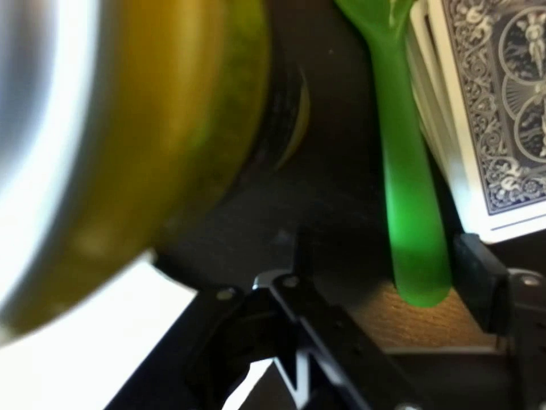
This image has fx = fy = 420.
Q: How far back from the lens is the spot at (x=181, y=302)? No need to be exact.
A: 7 inches, roughly.
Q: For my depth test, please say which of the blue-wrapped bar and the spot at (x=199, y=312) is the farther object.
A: I can't spot any blue-wrapped bar.
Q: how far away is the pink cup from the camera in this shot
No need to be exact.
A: I don't see the pink cup anywhere in the frame.
